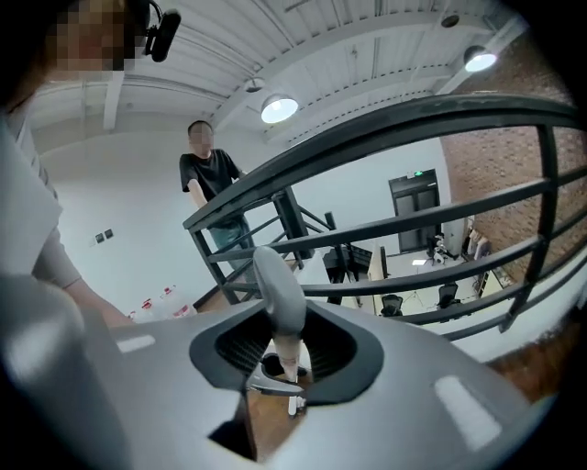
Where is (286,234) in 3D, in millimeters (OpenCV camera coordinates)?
(-40, 24, 1406)

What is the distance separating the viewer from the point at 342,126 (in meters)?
0.216

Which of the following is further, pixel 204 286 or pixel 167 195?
pixel 204 286

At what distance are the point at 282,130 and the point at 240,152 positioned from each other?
1557 mm

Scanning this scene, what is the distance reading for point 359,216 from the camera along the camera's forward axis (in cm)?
507.5

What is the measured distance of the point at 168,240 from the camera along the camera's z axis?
1467 mm

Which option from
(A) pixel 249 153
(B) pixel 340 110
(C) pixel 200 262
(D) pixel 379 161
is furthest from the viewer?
(D) pixel 379 161

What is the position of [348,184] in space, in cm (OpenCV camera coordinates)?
(215.7, -177.2, 483.2)

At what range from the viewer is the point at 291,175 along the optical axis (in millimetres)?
313

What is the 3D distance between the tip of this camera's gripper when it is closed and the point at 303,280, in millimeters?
1359

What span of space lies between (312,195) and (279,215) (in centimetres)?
442.0

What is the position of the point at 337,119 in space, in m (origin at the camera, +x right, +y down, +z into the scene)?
(1.668, -4.029, 4.032)

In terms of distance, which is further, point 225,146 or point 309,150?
point 225,146

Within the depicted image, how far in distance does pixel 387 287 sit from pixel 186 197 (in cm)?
238.7

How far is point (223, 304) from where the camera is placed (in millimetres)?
1599

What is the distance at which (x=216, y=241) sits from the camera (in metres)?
1.120

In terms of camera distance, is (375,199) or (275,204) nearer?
(275,204)

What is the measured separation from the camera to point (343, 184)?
4.878 meters

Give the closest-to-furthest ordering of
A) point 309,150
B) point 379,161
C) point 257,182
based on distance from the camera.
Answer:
point 309,150, point 257,182, point 379,161

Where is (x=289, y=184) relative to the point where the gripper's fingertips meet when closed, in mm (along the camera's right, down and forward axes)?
(4, -172, 225)

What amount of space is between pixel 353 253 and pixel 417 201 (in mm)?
3264

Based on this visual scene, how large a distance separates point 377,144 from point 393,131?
39 mm

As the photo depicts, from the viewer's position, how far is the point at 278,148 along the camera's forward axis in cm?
429.6

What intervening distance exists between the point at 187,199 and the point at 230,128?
2.082 metres

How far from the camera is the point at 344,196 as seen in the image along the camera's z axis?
16.543ft

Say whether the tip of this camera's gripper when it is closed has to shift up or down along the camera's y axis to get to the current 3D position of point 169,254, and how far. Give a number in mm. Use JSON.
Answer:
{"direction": "down", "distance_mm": 240}

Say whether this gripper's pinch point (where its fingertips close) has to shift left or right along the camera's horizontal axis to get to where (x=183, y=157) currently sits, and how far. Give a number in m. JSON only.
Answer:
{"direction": "left", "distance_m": 0.836}
